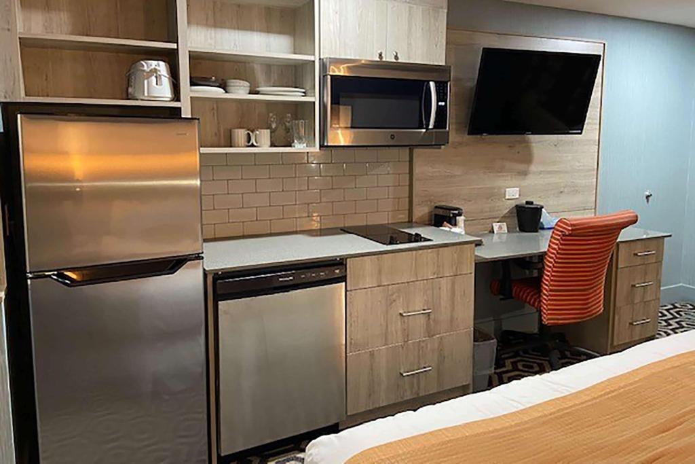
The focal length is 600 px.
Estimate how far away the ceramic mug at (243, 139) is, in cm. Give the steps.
Edges: (230, 137), (254, 137)
True size ~ 12.5 cm
Apparent size = 254 - 230 = 24 px
Distance = focal length * true size / apparent size = 600 * 12.5 / 24 = 312.5 cm
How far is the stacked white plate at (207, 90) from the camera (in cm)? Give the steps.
Edges: (190, 88), (224, 90)
True size ~ 16.7 cm
Apparent size = sqrt((224 - 190)**2 + (90 - 88)**2) = 34 px
Distance = focal length * true size / apparent size = 600 * 16.7 / 34 = 294.7 cm
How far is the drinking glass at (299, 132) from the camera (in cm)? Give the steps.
Edges: (298, 119), (299, 148)
True size ~ 15.9 cm
Apparent size = sqrt((299 - 298)**2 + (148 - 119)**2) = 29 px
Distance = focal length * true size / apparent size = 600 * 15.9 / 29 = 329.0 cm
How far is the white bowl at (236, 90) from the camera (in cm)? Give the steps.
Edges: (225, 90), (249, 90)
True size ~ 12.3 cm
Apparent size = 249 - 225 = 24 px
Distance = focal length * true size / apparent size = 600 * 12.3 / 24 = 307.5 cm
